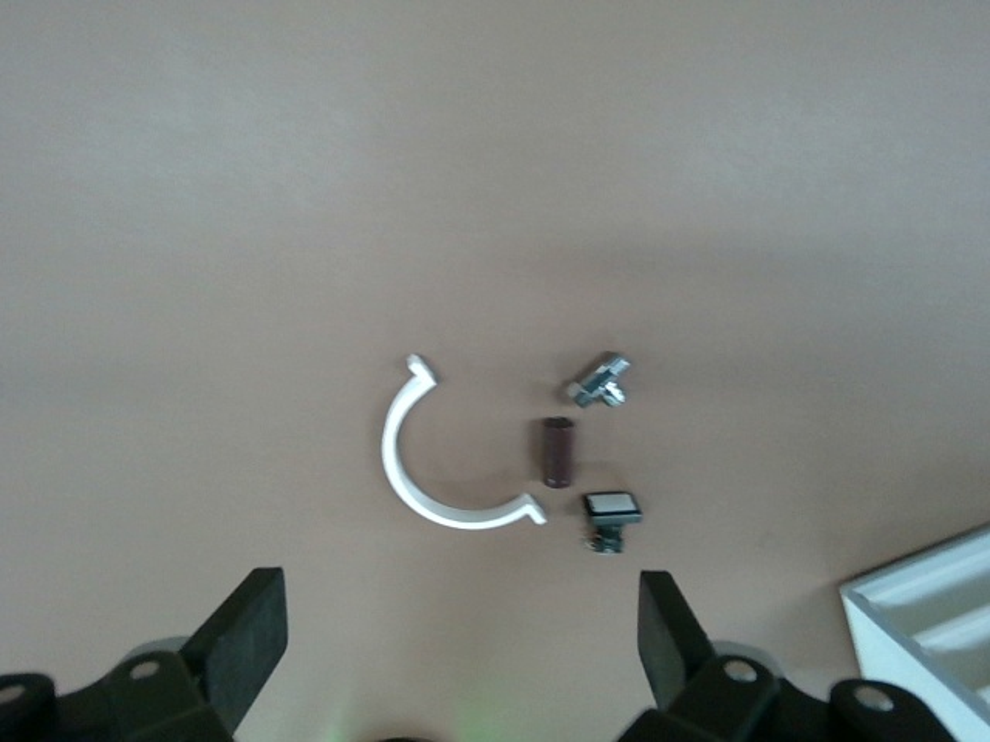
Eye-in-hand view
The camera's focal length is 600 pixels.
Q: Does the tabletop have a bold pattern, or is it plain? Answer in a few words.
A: Plain, with no bold pattern
Q: If I'm looking through this camera, how far away is the white C-shaped clamp at (423, 500)? (Unit: centimetres)
A: 56.7
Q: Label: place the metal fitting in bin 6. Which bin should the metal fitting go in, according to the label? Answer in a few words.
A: Bin 6
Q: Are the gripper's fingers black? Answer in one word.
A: Yes
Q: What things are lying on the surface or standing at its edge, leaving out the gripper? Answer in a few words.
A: White curved piece, dark brown cylinder, shiny metal fitting, small dark part with a pale top, part of a white tray
Q: how far is the white C-shaped clamp at (423, 500) off the gripper centerline, left or right? (Unit: centimetres)
A: 6.3 to the left
